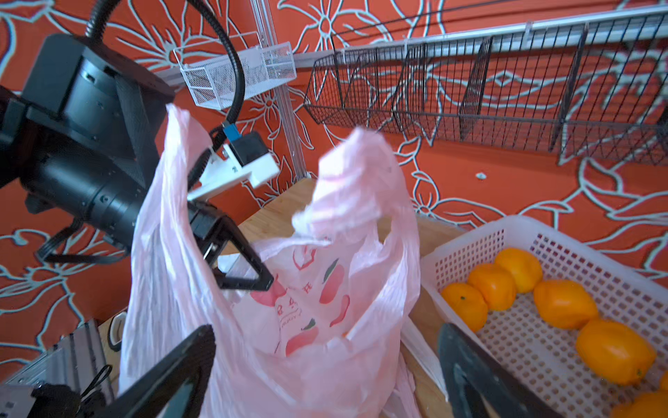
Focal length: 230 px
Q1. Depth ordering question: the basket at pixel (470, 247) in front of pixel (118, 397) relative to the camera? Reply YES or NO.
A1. NO

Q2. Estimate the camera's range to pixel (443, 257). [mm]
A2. 430 mm

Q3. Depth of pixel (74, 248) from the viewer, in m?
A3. 0.527 m

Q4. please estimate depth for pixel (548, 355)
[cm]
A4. 36.4 cm

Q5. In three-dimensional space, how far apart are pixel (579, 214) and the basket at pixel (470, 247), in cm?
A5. 22.6 cm

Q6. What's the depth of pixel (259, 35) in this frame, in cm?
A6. 71.4 cm

